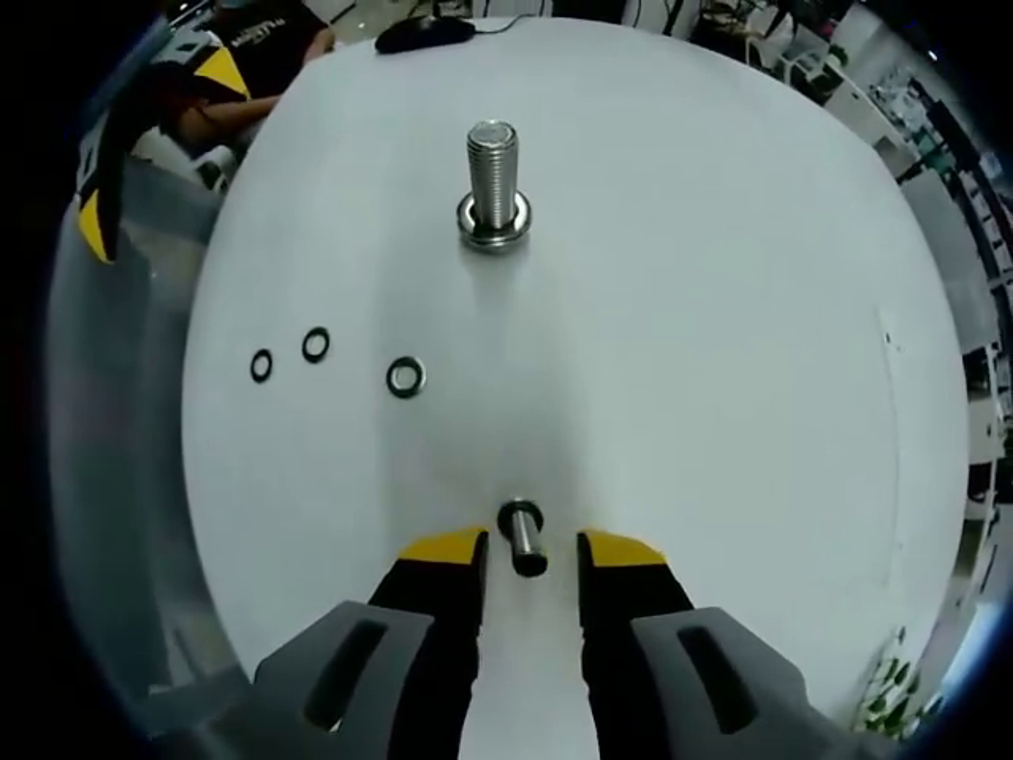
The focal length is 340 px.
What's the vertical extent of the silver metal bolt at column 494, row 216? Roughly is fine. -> 67mm
